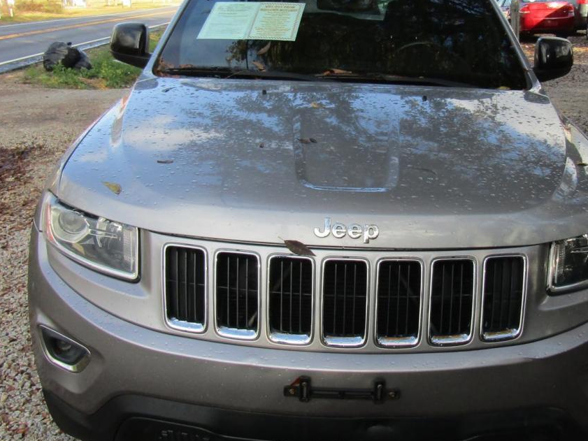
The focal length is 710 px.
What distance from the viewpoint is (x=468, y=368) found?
1.86 metres

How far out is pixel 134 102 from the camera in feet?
9.22

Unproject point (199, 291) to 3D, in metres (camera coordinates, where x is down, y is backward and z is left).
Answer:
(0.19, -1.94, 0.25)

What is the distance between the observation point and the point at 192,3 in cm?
357

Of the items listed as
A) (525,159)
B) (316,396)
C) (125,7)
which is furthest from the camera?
(125,7)

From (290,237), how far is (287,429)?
504mm

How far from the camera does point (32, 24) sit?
1368 inches

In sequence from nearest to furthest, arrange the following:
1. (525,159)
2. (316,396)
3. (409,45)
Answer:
(316,396) → (525,159) → (409,45)

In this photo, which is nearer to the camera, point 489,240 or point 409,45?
point 489,240

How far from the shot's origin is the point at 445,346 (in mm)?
1895

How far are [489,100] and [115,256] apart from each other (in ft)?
5.29

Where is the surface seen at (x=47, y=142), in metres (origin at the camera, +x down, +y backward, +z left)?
(-0.84, -7.66, 2.60)

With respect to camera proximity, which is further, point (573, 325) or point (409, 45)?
point (409, 45)

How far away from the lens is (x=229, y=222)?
6.23ft

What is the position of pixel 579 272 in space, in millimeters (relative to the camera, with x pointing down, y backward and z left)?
(147, -1992, -814)

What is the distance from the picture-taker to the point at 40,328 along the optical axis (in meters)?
2.14

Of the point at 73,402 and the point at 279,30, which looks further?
the point at 279,30

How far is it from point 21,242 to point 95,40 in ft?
69.1

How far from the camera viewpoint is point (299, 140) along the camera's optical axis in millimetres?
2312

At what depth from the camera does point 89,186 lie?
2.14m

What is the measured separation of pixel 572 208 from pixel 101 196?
1357 mm

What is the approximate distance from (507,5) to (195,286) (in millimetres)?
20500

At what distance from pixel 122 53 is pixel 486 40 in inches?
73.5
